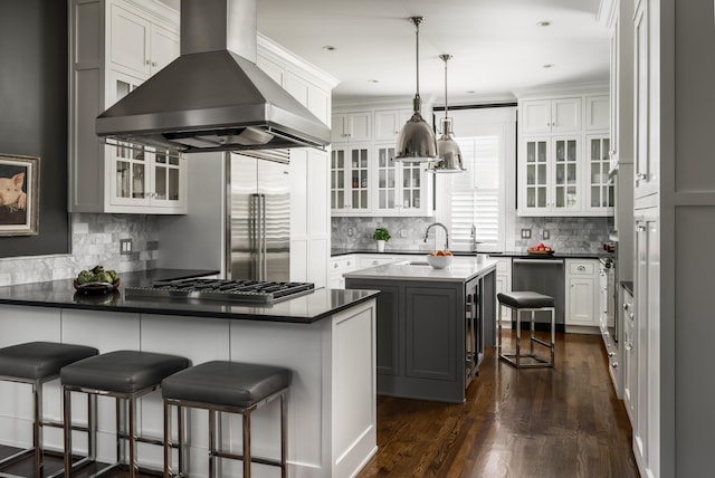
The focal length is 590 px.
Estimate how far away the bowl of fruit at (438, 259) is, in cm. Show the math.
Endpoints: (427, 259), (452, 259)
Actual span: about 20.1 cm
Apparent span = 452 - 427 = 25 px
Depth = focal length * actual span / apparent span = 590 * 20.1 / 25 = 474.4 cm
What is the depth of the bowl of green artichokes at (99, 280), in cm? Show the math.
Endpoints: (73, 282), (120, 279)
Actual span: about 26.8 cm
Apparent span = sqrt((120 - 73)^2 + (282 - 279)^2) = 47 px
Depth = focal length * actual span / apparent span = 590 * 26.8 / 47 = 336.4 cm
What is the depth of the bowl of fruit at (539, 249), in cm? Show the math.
Endpoints: (527, 249), (554, 251)
Actual span: about 32.4 cm
Apparent span = sqrt((554 - 527)^2 + (251 - 249)^2) = 27 px
Depth = focal length * actual span / apparent span = 590 * 32.4 / 27 = 708.0 cm
